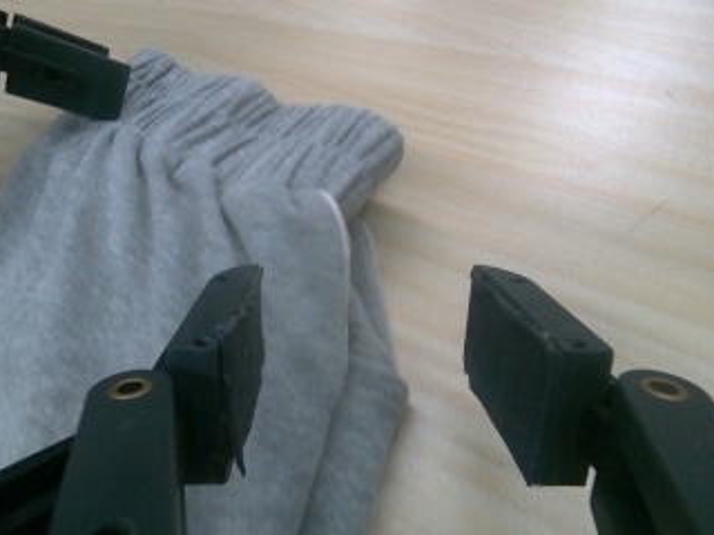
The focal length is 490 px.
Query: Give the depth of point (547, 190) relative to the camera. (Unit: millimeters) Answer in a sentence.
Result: I'd estimate 177 millimeters.
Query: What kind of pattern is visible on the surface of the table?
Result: The table surface has a light wood-grain pattern.
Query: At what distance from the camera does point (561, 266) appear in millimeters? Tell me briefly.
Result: 160 millimeters or so.
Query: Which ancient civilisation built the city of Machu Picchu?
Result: The Inca civilisation
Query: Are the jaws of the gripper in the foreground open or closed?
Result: The gripper in the foreground is open.
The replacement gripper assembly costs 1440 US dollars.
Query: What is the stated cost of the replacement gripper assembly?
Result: 1440 US dollars
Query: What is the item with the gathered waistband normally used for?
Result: It is normally worn as clothing on the lower body.
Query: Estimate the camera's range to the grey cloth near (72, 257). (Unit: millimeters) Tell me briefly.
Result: Roughly 149 millimeters.
